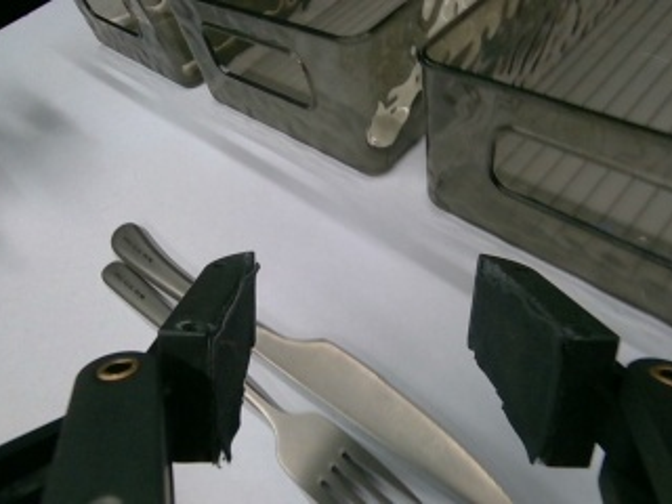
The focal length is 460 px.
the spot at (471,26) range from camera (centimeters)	17.9
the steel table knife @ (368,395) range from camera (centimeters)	16.9
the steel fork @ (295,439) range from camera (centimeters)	16.6
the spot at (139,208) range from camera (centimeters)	25.7
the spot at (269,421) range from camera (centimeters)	17.2
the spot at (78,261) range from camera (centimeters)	24.3
